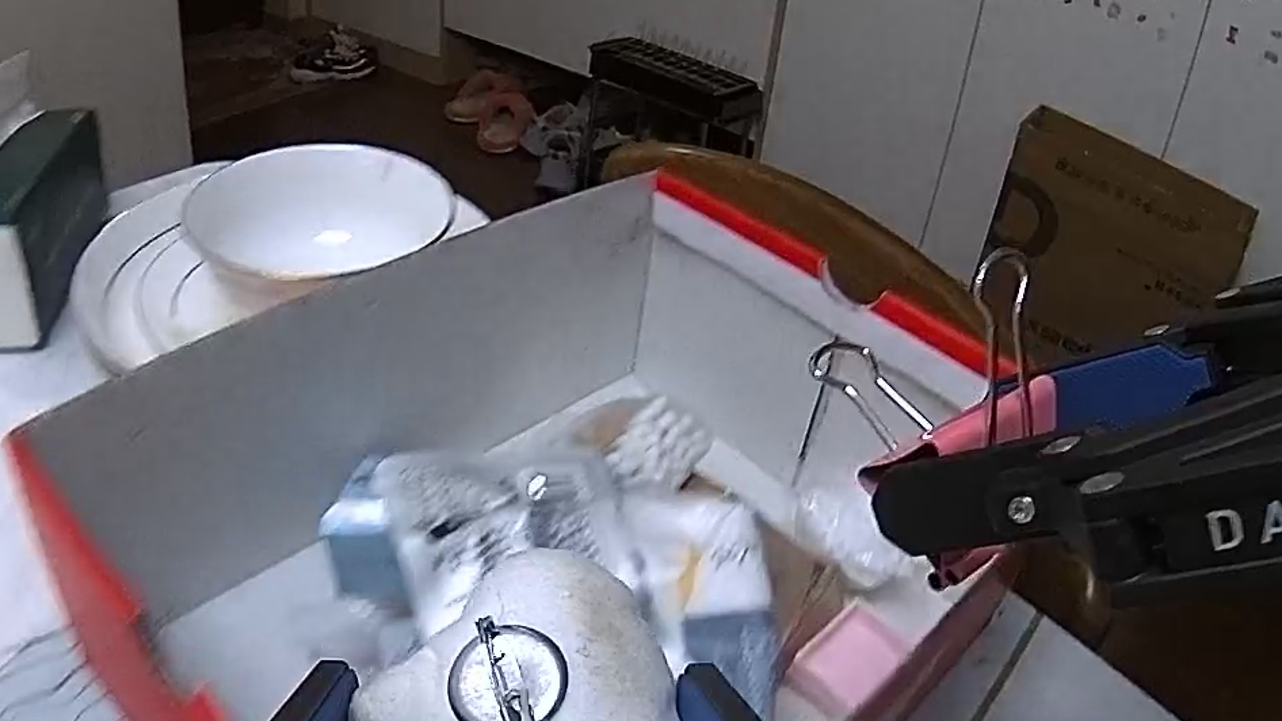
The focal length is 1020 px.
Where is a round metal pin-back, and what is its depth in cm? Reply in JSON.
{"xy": [527, 716], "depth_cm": 14.4}
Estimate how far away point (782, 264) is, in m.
0.376
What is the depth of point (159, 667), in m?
0.223
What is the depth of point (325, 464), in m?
0.365
